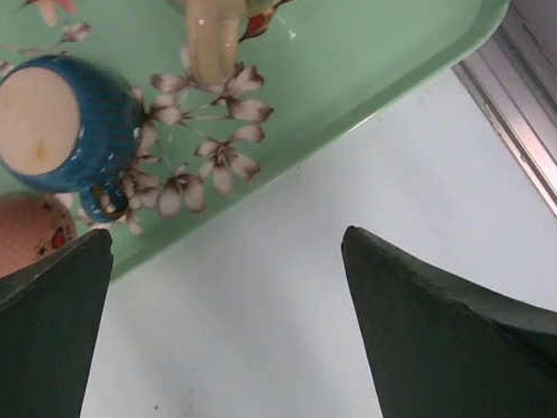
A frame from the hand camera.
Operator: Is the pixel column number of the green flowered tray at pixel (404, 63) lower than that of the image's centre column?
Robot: no
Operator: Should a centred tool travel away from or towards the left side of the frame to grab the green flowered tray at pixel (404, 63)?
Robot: away from
